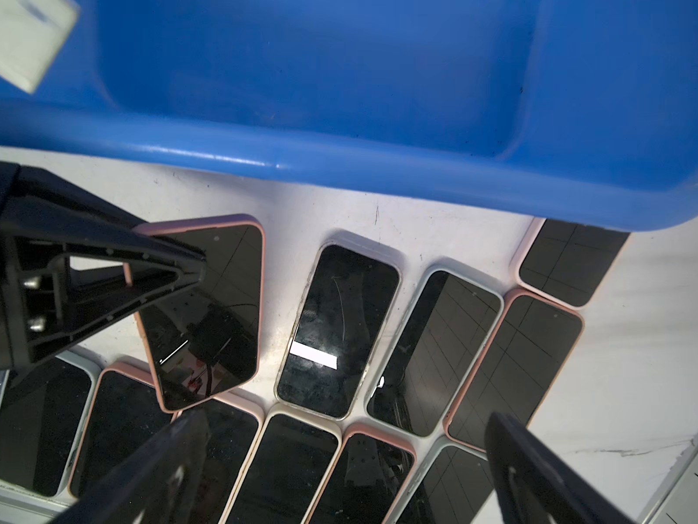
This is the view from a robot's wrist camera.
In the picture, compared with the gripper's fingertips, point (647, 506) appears lower.
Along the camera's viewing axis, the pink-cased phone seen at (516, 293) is 255 mm out.
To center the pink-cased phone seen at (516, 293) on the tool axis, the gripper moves 144 mm right and 48 mm down.
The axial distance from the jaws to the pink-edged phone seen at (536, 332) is 147 mm.
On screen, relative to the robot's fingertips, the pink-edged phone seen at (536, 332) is higher.
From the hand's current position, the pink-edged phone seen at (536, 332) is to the right.
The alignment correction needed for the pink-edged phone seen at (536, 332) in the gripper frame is 166 mm right and 80 mm down.
